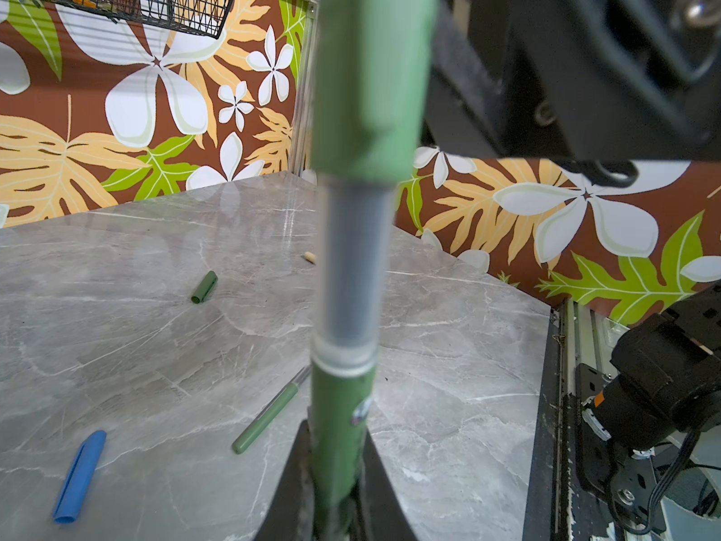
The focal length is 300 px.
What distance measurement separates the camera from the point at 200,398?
11.40 inches

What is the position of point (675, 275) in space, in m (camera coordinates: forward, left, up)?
(0.562, -0.519, -0.007)

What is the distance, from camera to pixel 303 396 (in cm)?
32.6

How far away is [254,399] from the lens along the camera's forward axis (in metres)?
0.31

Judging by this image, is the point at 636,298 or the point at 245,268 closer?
the point at 245,268

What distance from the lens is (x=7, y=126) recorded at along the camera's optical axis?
0.35 m

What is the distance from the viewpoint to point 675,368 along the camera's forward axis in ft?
1.05

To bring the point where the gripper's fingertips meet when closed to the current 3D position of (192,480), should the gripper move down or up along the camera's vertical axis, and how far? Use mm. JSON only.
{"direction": "down", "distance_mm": 110}

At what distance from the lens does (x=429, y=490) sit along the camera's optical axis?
290 mm

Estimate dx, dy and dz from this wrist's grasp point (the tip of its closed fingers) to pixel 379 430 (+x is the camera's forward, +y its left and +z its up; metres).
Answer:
(0.226, -0.028, -0.105)

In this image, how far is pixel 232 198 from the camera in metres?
0.63

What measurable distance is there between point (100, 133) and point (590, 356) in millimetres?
853

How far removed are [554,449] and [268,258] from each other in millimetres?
448

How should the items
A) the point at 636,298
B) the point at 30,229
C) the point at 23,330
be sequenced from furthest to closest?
the point at 636,298 > the point at 30,229 > the point at 23,330

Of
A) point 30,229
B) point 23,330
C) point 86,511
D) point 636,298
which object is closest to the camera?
point 86,511

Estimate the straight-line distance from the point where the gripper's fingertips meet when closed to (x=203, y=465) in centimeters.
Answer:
22.3

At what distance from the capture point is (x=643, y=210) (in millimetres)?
551

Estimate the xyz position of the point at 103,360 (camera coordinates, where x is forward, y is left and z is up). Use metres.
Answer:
(0.287, 0.265, -0.087)

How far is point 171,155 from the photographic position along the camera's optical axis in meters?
0.56

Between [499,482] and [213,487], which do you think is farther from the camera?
[499,482]

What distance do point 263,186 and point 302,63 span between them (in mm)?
298

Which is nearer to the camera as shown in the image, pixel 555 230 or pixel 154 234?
pixel 154 234

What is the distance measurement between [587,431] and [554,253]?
0.35 meters

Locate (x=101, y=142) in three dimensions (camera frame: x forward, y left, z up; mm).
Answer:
(449, 421, 194)

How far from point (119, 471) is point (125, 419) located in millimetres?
42

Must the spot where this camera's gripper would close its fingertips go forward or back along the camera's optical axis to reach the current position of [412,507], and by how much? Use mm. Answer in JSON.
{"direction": "forward", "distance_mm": 180}

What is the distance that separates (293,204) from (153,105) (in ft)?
1.01
